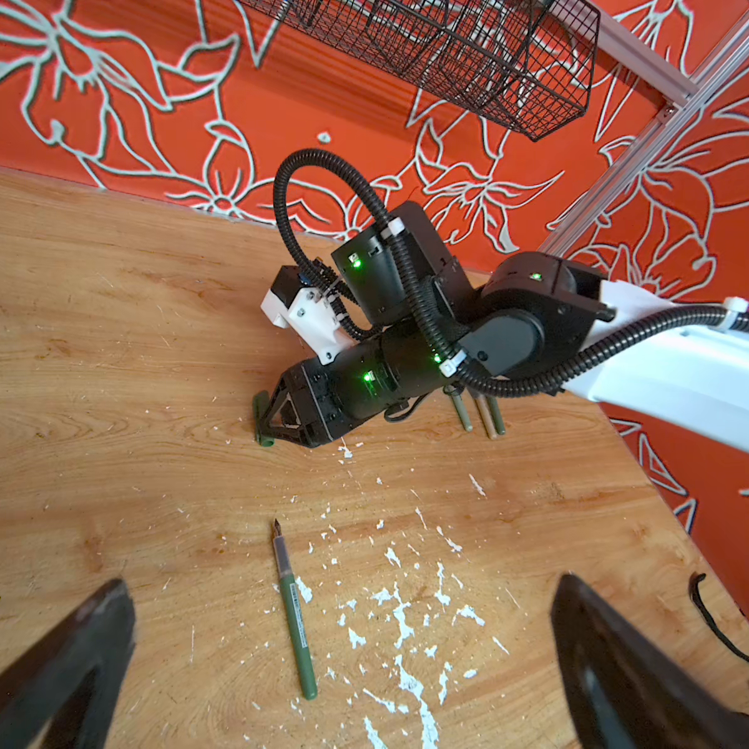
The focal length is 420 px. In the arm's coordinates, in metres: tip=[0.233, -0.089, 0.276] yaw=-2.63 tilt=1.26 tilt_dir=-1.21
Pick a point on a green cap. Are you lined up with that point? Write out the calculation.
Green cap: at (265, 440)
Going straight down, the gripper lands at: (167, 722)
Error right in the picture ~ 0.041 m
Error up in the picture ~ 0.205 m
Picture right, in the arm's axes = (cos(yaw), sin(yaw)) = (cos(-2.63), sin(-2.63)) = (-0.872, -0.490)
Picture up, in the arm's axes = (-sin(yaw), cos(yaw)) = (0.490, -0.872)
Move = error right * picture right + error up * picture up = 0.041 * (-0.872, -0.490) + 0.205 * (0.490, -0.872) = (0.065, -0.199) m
Goal = tip + move = (0.233, -0.089) + (0.065, -0.199) = (0.298, -0.288) m
Length of the move = sqrt(0.065**2 + (-0.199)**2) = 0.209 m
Lined up (within 0.02 m)? 0.209 >= 0.02, so no
